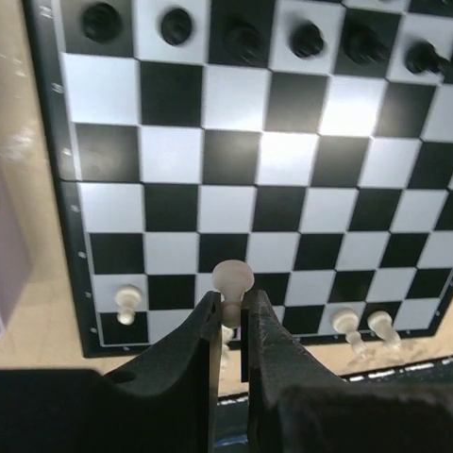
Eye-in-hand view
<question>What is the remaining forward travel for the fingers to reach the white pawn at (x=378, y=320) in cm? Format: JSON</question>
<answer>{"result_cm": 7.6}</answer>
<question>Sideways distance, fingertips to the white pawn at (x=378, y=320) in cm? Format: JSON Use signs: + is right.</question>
<answer>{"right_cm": 9.8}</answer>
<question>What forward distance along the approach axis separates the fingertips from the board at (x=317, y=167) in cm? Format: JSON</question>
<answer>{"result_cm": 10.2}</answer>
<question>What lateral offset do the fingertips have to make up to be aligned with the board at (x=317, y=167) in cm? Format: JSON Positive means right.</question>
<answer>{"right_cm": 4.0}</answer>
